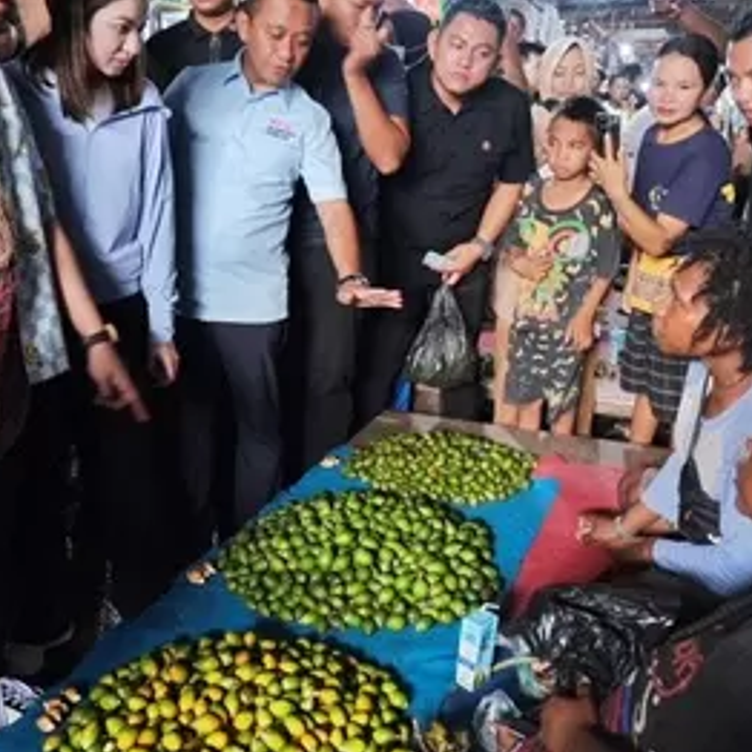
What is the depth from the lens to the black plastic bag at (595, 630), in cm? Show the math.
Edge pixels: (511, 628), (677, 628)
Actual size across the line of sight ≈ 38.0 cm
Size in pixels = 677 − 511 = 166 px
Focal length ≈ 880 px
Depth = focal length × actual size ÷ size in pixels = 880 × 38.0 ÷ 166 = 201.4 cm
